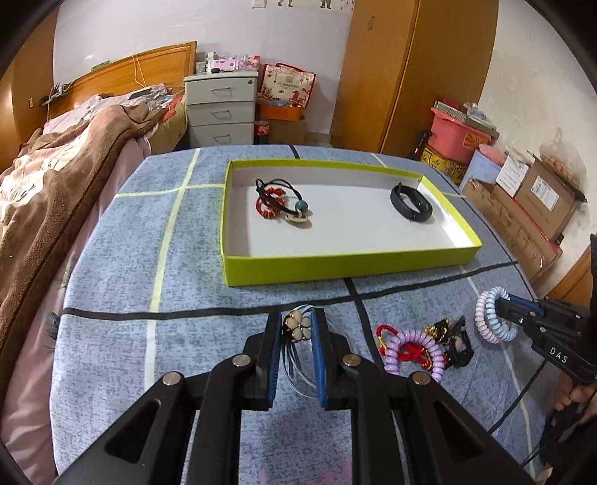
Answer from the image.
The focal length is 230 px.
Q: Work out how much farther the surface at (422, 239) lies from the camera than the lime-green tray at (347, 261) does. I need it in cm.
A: About 7.0 cm.
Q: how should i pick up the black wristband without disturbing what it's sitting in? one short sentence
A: pinch it gently by its upper edge and lift it straight up.
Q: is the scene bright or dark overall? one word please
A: bright
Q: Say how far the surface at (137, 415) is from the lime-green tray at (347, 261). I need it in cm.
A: About 15.6 cm.
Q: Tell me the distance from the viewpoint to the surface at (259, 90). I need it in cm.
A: About 120.5 cm.
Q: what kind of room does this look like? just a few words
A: a lived-in bedroom
